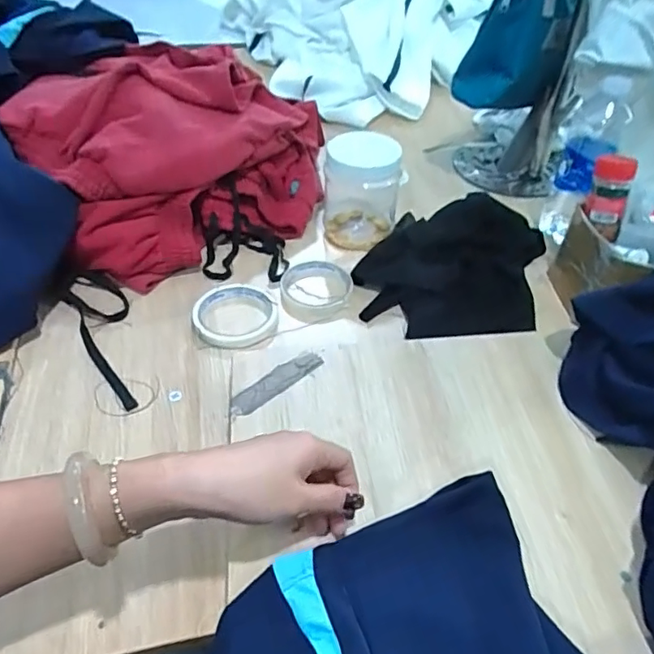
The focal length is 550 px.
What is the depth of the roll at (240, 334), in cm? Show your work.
Opposite edges: (191, 316), (278, 316)
Physical size ≈ 10.0 cm
Size in pixels = 278 - 191 = 87 px
Distance from the camera = focal length × physical size / size in pixels = 550 × 10.0 / 87 = 63.2 cm
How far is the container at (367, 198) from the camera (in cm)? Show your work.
Opposite edges: (364, 130), (360, 251)
Physical size ≈ 15.8 cm
Size in pixels = √((364 - 360)² + (251 - 130)²) = 121 px
Distance from the camera = focal length × physical size / size in pixels = 550 × 15.8 / 121 = 71.8 cm
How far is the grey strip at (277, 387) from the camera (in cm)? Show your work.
Opposite edges: (230, 414), (316, 354)
Physical size ≈ 9.7 cm
Size in pixels = √((316 - 230)² + (414 - 354)²) = 105 px
Distance from the camera = focal length × physical size / size in pixels = 550 × 9.7 / 105 = 50.8 cm
